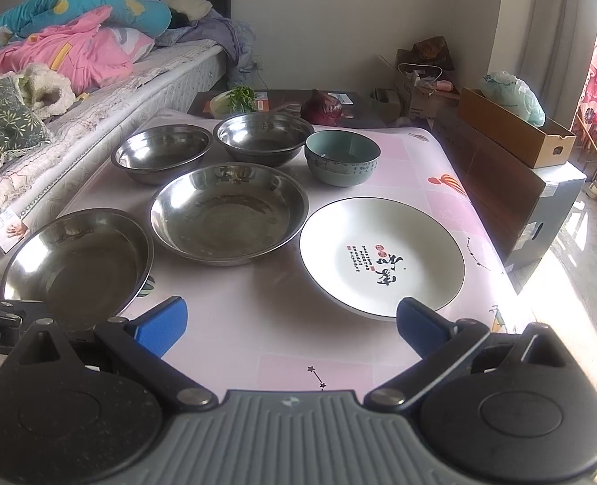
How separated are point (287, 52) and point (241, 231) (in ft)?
5.753

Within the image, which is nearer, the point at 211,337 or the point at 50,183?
the point at 211,337

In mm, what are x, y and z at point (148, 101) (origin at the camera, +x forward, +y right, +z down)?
(829, -442, -411)

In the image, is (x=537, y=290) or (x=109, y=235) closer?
(x=109, y=235)

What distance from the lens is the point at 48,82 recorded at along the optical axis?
1.814ft

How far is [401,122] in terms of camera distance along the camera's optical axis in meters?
1.593

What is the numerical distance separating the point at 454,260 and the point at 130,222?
1.220 ft

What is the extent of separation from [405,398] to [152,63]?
1250 millimetres

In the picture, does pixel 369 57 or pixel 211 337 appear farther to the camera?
pixel 369 57

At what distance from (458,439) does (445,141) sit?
1274 mm

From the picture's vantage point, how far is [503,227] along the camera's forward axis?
3.043ft

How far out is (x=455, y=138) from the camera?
3.492ft

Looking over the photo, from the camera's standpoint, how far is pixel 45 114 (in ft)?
1.747

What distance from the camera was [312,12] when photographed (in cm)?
156.9

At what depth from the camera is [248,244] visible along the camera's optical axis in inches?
14.91

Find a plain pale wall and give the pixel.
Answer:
(330, 12)

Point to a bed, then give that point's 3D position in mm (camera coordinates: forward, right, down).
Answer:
[79,130], at (532, -445, -222)

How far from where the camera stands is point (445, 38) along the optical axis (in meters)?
1.474

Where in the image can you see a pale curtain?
[550,21]

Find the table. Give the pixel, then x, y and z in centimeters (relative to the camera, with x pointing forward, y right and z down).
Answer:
[286, 337], at (29.3, -1.1, 8.8)

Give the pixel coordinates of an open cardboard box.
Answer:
[519, 135]

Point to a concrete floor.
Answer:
(584,245)

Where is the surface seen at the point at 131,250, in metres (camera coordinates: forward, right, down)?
(0.338, -0.189, 0.011)
